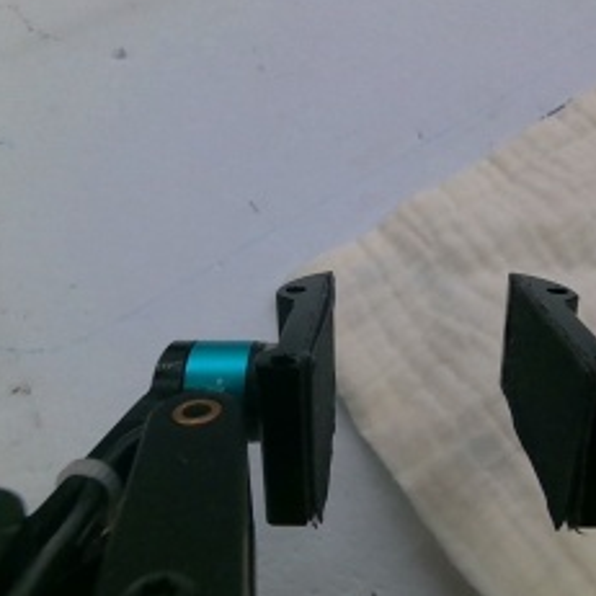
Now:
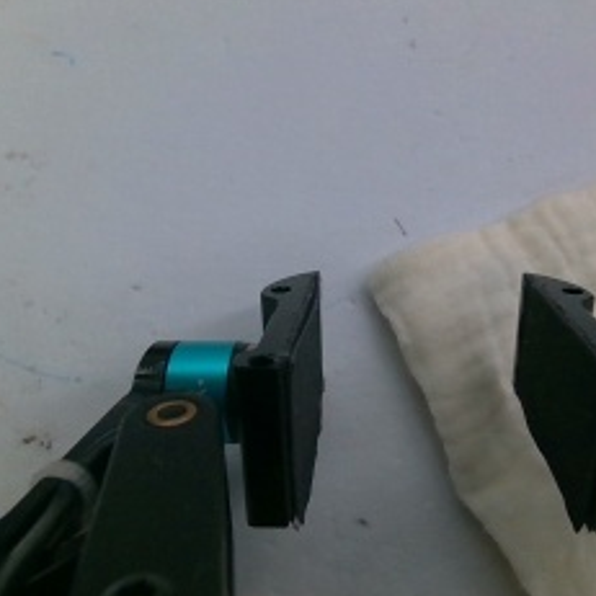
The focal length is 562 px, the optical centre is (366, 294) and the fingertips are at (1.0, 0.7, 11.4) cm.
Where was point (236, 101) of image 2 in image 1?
[134, 148]
